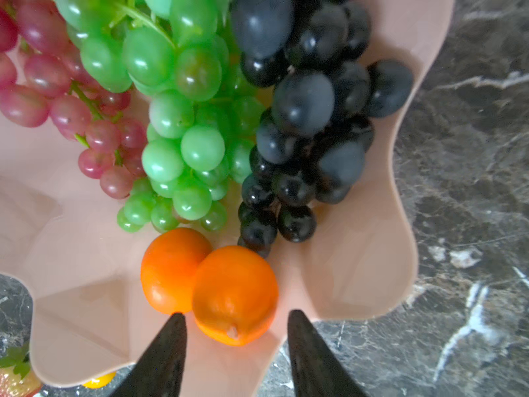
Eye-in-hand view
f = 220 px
Measured from the gripper's fingertips, the closer of the strawberry located at (16, 382) and the pale pink fruit bowl located at (22, 219) is the pale pink fruit bowl.
The vertical direction in the picture that takes the strawberry located at (16, 382) to the tangerine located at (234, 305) is up.
The photo shows the pale pink fruit bowl located at (22, 219), relative to the tangerine, on the left.
toward the tangerine, the camera-relative depth direction for the pale pink fruit bowl located at (22, 219): closer
